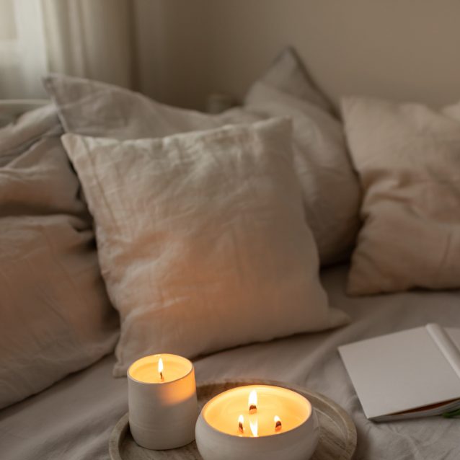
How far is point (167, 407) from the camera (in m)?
0.927
